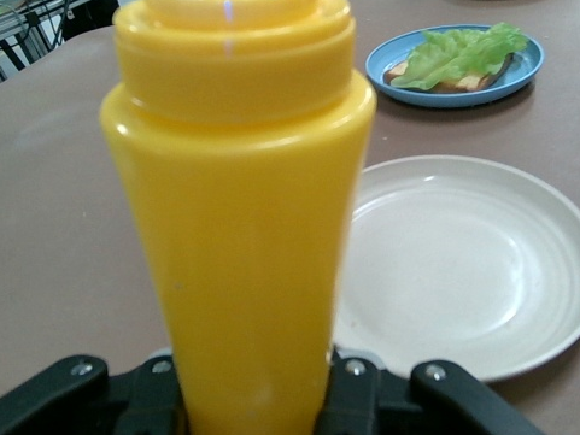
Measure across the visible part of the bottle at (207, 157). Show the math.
Physical size ≈ 4.5 cm
Endpoints: (109, 143), (357, 179)
Size in the image = √((357 - 109)² + (179 - 143)²) = 251 px
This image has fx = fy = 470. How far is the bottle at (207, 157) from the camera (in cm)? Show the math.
Distance from the camera = focal length × physical size / size in the image = 470 × 4.5 / 251 = 8.4 cm
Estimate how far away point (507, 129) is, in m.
0.45
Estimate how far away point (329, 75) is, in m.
0.08
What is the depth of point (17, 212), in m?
0.48
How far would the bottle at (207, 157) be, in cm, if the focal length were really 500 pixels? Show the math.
Distance from the camera = focal length × physical size / size in the image = 500 × 4.5 / 251 = 9.0 cm
